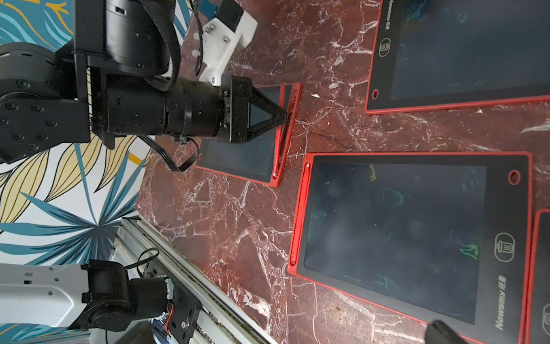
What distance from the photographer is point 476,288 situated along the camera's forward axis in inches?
8.25

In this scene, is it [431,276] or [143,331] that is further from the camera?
[431,276]

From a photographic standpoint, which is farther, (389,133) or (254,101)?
(254,101)

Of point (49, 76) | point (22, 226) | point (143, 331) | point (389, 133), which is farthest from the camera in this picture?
point (22, 226)

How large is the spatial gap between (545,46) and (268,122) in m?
0.27

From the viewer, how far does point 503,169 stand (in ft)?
0.70

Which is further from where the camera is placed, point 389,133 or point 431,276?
point 389,133

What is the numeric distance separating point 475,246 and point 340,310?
0.14 m

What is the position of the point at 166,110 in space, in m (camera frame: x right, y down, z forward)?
(-0.103, -0.054, 0.269)

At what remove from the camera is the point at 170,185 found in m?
0.59

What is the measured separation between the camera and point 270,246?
37.0 centimetres

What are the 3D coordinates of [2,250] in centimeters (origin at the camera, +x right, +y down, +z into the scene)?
(-55.8, 15.1, 58.2)

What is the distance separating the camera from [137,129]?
264 mm

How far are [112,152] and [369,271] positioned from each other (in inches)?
25.85

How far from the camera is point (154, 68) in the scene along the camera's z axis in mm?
238

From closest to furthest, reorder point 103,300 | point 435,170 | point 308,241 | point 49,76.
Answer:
point 49,76 < point 435,170 < point 308,241 < point 103,300

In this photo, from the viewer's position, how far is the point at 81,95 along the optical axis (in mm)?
226

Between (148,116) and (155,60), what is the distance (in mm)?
50

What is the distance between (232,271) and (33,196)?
0.49 metres

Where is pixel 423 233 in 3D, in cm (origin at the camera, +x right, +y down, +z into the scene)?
(13.7, 5.3, 24.4)

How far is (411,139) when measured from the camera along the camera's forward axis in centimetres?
27.2

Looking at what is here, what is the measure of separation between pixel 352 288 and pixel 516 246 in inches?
5.71

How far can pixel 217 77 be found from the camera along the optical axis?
0.30m
